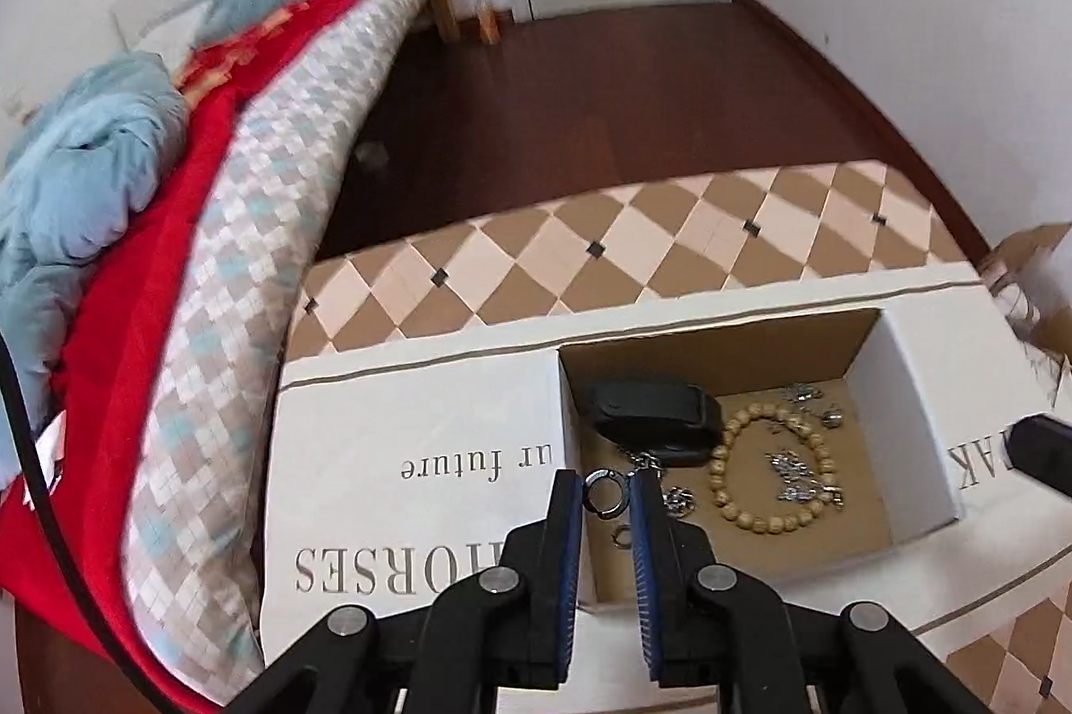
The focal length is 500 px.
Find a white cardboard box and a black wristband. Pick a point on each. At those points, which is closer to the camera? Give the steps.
White cardboard box: at (912, 429), depth ≈ 21.3 cm
Black wristband: at (651, 407), depth ≈ 23.6 cm
Compare the depths: 21.3 < 23.6
Closer: white cardboard box
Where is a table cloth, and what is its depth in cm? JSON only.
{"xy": [404, 514], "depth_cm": 26.7}
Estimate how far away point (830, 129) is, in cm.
116.0
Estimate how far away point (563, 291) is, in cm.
34.3
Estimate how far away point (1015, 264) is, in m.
0.571
